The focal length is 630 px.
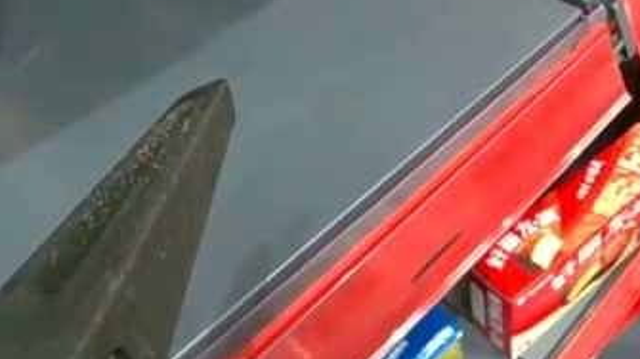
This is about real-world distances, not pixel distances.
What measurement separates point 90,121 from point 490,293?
0.362 m

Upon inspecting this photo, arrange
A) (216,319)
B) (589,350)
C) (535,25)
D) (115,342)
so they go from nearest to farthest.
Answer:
(115,342) → (216,319) → (535,25) → (589,350)

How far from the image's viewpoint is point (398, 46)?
0.243 m

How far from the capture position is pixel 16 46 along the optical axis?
0.289 metres

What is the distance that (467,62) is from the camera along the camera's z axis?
230mm

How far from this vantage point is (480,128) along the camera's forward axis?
21.2cm

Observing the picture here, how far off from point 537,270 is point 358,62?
0.328 meters

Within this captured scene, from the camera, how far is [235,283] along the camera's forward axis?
0.630 feet

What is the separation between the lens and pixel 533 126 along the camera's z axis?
22.4 cm

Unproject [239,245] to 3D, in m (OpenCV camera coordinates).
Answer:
(-0.023, 0.020, 0.200)

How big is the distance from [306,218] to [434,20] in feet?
0.341

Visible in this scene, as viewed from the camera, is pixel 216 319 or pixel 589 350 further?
pixel 589 350

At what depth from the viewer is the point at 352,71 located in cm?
23.9

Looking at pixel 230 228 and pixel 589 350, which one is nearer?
pixel 230 228

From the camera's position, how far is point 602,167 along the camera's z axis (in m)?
0.541

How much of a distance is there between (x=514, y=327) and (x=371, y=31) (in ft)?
1.158

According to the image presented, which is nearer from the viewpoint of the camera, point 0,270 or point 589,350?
point 0,270

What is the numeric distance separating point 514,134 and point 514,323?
1.102 feet

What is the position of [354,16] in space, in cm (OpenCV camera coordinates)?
(1.5, -6.8, 26.0)

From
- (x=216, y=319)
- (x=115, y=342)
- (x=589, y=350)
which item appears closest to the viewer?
(x=115, y=342)

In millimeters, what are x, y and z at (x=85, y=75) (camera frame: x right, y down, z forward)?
(-92, -43, 268)

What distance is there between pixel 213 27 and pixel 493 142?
0.428 ft

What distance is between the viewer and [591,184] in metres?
0.534
